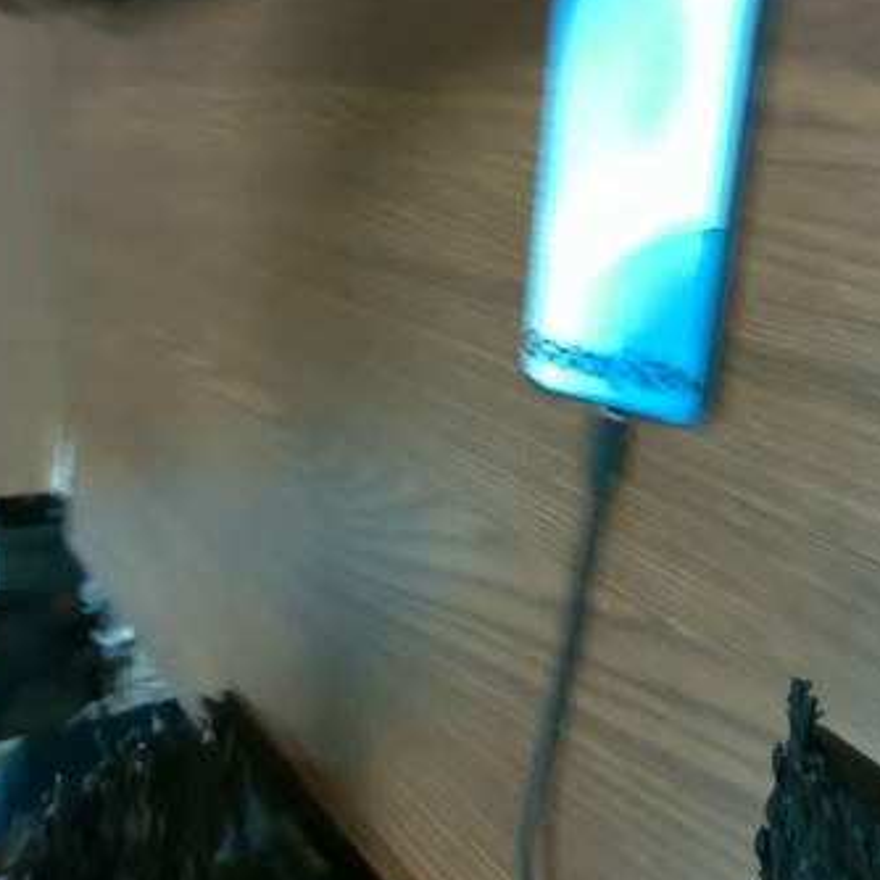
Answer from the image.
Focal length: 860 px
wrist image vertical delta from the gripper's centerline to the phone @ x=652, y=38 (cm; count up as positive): +7.7
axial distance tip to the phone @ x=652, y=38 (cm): 19.8
